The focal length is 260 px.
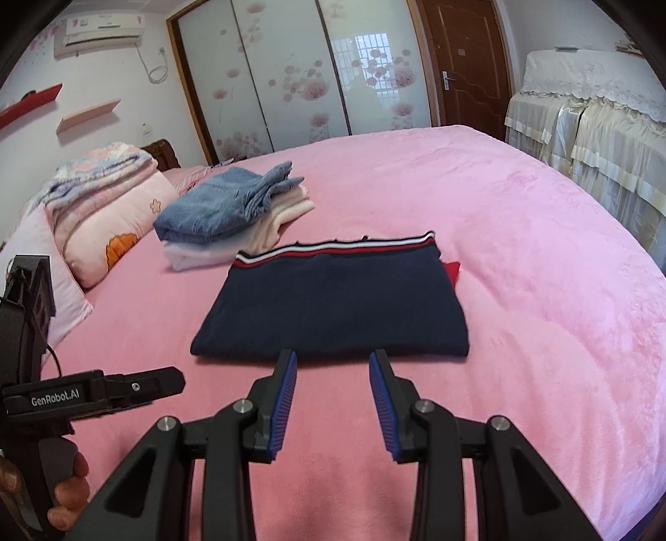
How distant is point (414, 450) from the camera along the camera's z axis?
0.194 ft

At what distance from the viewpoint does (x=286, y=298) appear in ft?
1.032

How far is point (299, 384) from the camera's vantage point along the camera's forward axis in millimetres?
222

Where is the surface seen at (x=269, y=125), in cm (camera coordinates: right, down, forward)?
(-55.1, -127.8, 198.0)

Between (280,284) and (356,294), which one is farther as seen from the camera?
(280,284)

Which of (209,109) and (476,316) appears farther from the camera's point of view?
(209,109)

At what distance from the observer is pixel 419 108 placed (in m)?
1.718

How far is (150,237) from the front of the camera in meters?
0.749

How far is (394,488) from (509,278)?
0.884 ft

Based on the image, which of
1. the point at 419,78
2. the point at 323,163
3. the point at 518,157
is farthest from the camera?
the point at 419,78

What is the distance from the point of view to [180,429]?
2.39 inches

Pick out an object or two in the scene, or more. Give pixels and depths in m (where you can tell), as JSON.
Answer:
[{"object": "folded quilt", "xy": [98, 175]}, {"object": "folded navy garment", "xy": [331, 306], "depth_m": 0.289}, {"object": "pink bed", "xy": [522, 273], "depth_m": 0.272}]

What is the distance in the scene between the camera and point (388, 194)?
0.538 m

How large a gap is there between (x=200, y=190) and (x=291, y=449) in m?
0.576

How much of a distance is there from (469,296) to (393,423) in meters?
0.243

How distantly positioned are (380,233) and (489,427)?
37.6 centimetres

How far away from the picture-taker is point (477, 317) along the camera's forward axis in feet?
0.794

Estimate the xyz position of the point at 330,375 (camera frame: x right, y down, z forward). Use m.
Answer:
(-0.003, 0.096, 0.224)
